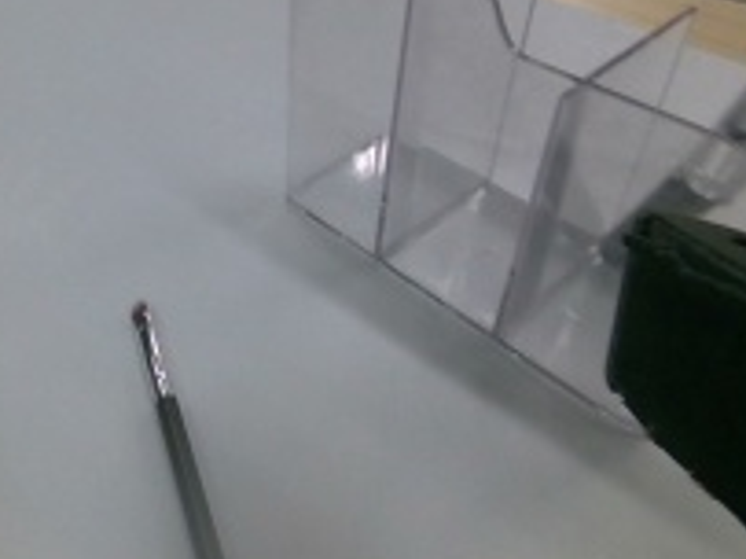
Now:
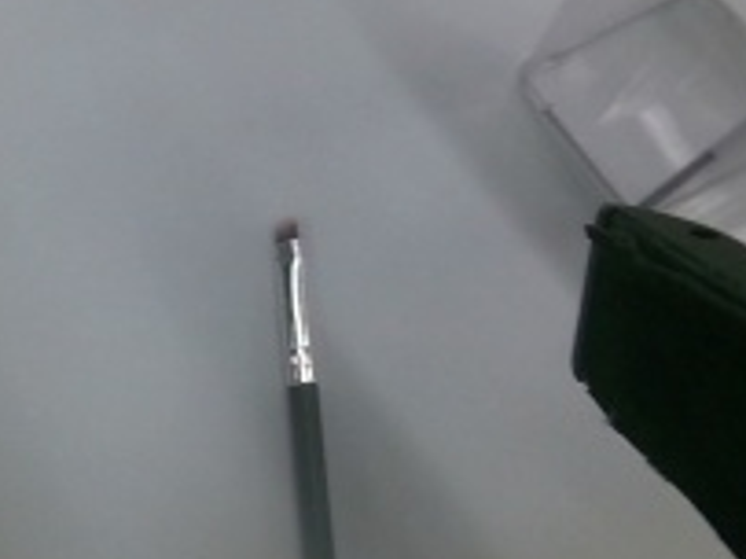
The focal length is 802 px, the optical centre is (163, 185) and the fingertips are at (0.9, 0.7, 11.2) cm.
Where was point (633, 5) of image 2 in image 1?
[345, 146]
